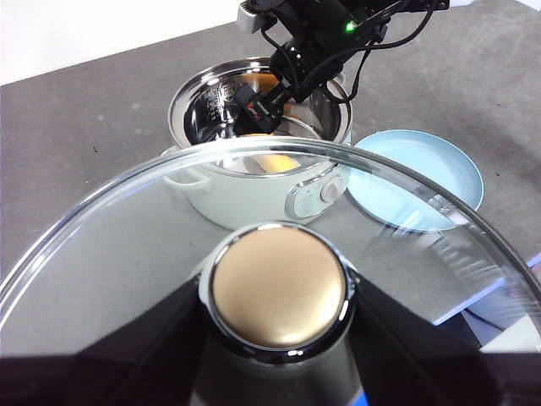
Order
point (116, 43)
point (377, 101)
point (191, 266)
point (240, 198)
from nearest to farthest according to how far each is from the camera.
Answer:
point (240, 198) < point (191, 266) < point (377, 101) < point (116, 43)

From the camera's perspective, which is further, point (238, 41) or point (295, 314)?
point (238, 41)

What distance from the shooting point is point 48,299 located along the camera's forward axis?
18.87 inches

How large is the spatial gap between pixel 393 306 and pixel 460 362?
1.50 inches

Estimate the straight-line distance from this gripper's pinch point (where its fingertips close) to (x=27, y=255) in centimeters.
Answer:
10.0

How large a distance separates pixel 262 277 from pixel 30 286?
0.384 ft

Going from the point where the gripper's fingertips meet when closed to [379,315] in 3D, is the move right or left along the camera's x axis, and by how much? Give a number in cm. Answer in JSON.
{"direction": "right", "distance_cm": 2.5}

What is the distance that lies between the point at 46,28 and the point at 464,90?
79.6cm

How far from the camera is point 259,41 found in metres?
0.84

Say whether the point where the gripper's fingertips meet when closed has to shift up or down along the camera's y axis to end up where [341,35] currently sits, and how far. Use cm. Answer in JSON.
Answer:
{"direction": "up", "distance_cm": 20.3}

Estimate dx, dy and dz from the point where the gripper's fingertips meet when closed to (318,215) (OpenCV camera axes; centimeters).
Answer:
(5.5, -1.1, 37.9)

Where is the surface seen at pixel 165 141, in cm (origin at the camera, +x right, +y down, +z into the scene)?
(-19.0, -10.5, 65.5)

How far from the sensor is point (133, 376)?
73 millimetres

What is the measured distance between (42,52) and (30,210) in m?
0.37

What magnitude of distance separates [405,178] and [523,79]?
753mm

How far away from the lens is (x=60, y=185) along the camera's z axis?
0.60 meters

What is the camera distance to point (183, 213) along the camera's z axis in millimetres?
558

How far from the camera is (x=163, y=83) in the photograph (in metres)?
0.75

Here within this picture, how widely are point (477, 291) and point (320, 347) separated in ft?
1.51

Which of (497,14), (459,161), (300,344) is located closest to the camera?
(300,344)

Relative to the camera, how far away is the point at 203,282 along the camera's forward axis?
4.00 inches

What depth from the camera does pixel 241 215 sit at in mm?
471

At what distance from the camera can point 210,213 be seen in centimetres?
50.2

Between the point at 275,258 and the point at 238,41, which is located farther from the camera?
the point at 238,41

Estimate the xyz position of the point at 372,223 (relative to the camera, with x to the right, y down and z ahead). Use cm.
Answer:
(13.4, 2.9, 54.0)

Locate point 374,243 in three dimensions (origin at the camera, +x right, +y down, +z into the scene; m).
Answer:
(0.132, 0.054, 0.521)

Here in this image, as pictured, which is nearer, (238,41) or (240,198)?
(240,198)
